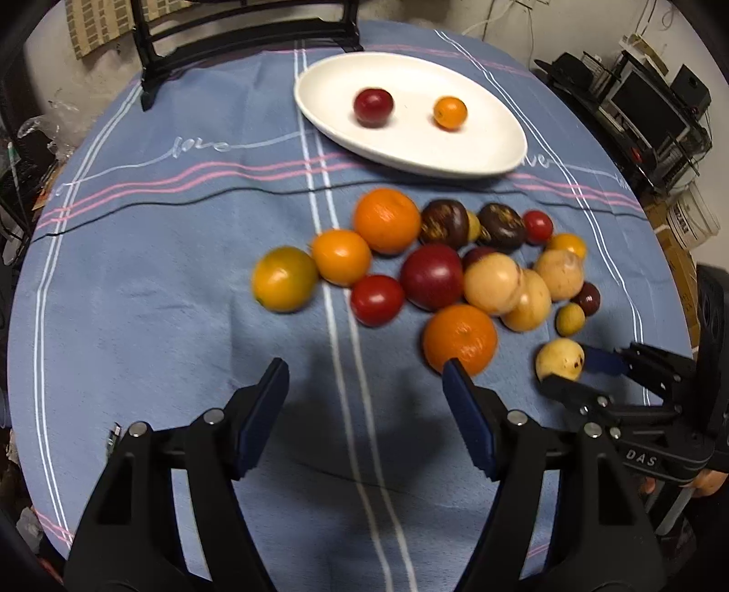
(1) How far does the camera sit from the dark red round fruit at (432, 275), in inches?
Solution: Roughly 6.2 in.
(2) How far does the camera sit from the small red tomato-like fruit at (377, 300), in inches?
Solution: Roughly 6.2 in.
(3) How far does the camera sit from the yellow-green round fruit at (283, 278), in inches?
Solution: Roughly 5.8 in.
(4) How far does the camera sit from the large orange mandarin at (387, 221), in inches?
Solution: Roughly 6.6 in.
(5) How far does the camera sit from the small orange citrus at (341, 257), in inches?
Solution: Roughly 6.4 in.
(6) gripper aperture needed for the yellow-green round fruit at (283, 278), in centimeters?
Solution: I'd estimate 3.7 cm.
